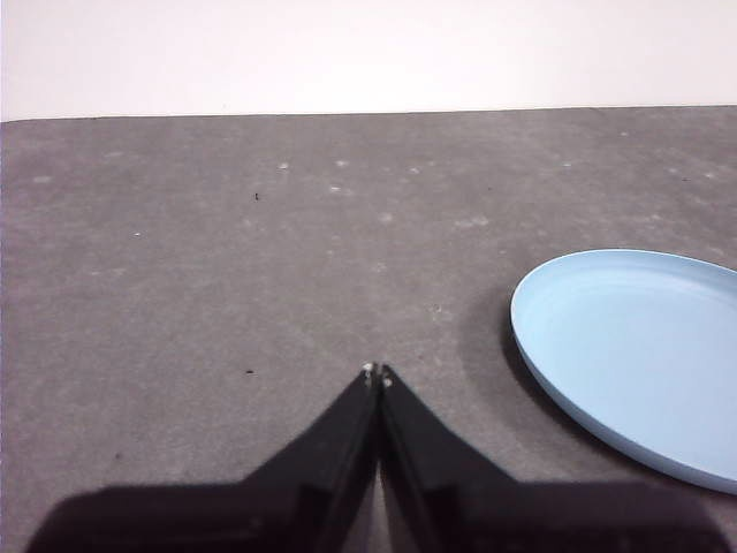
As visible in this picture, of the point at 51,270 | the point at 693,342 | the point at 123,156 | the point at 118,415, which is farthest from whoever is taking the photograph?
the point at 123,156

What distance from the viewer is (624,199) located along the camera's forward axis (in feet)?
1.748

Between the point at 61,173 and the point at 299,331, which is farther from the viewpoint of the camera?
the point at 61,173

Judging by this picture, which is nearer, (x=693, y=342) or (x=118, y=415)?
(x=118, y=415)

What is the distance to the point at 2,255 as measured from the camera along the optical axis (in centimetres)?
40.1

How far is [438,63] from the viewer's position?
29.92 inches

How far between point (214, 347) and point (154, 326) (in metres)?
0.047

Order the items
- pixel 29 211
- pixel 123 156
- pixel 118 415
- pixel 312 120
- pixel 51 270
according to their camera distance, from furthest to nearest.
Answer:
1. pixel 312 120
2. pixel 123 156
3. pixel 29 211
4. pixel 51 270
5. pixel 118 415

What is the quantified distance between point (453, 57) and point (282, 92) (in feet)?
0.822

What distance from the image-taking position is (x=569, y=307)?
0.360m

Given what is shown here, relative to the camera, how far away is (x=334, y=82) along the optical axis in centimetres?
74.6

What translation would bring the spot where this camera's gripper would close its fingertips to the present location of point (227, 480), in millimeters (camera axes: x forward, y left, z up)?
(119, 70, -64)

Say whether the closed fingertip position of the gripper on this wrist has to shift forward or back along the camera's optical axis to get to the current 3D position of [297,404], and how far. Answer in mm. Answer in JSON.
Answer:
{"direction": "forward", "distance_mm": 159}

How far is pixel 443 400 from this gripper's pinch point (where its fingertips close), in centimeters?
17.5

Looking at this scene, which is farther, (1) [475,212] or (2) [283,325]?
(1) [475,212]

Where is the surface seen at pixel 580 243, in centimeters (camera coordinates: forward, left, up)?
(45.2, -17.5, 2.9)

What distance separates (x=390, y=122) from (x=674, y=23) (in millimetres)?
459

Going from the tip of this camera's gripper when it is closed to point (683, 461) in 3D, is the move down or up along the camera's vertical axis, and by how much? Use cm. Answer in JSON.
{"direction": "down", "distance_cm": 5.1}

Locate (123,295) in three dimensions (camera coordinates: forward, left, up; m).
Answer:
(0.361, 0.174, -0.012)

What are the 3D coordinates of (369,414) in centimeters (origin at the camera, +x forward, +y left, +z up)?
(10.4, 0.2, -2.7)

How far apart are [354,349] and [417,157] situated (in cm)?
35.5

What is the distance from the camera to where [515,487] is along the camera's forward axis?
0.057 m

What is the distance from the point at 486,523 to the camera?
0.171ft

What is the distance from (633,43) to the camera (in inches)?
31.20

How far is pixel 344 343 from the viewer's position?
327 mm

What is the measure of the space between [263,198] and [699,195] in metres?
0.450

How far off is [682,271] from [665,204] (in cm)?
17.8
